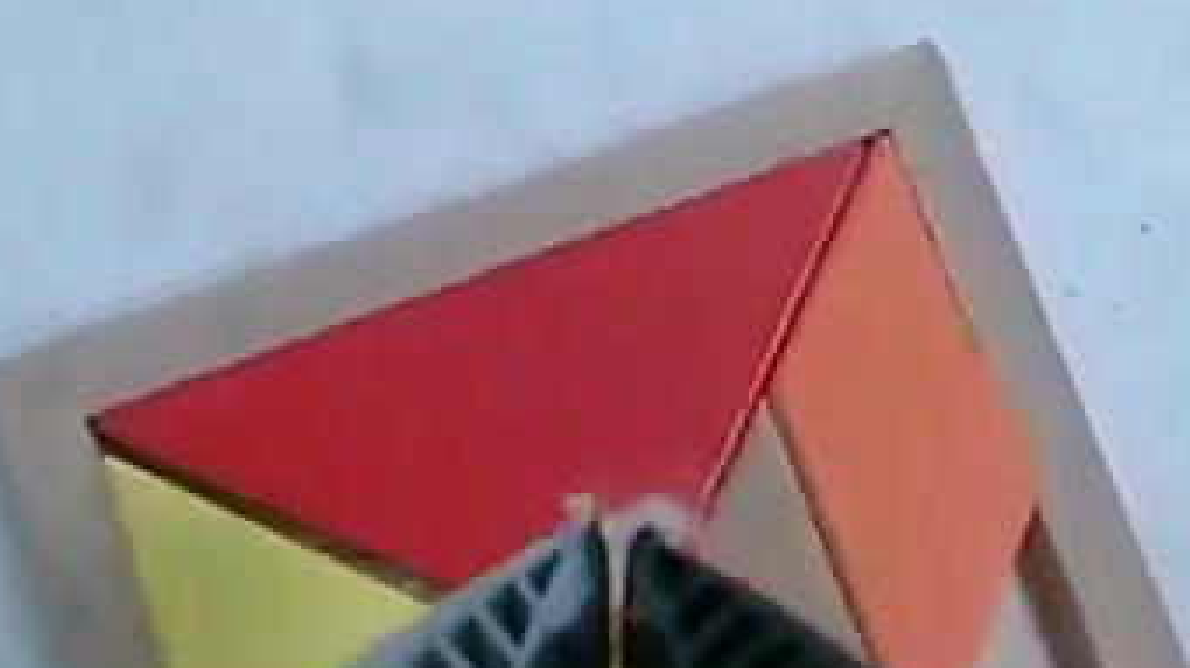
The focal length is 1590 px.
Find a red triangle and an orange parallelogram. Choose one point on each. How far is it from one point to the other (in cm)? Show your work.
Red triangle: pixel (502, 382), depth ≈ 17.4 cm
Orange parallelogram: pixel (911, 442), depth ≈ 17.9 cm
Gap in the image plane ≈ 4.6 cm
Depth gap = 17.9 - 17.4 = 0.5 cm
Total distance = sqrt(gap in the image plane^2 + depth gap^2) = sqrt(4.6^2 + 0.5^2) = 4.6 cm
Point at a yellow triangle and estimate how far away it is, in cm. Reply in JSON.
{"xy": [243, 592], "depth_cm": 16.8}
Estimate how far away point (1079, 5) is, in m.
0.19
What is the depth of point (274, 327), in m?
0.17
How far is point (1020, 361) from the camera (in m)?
0.18
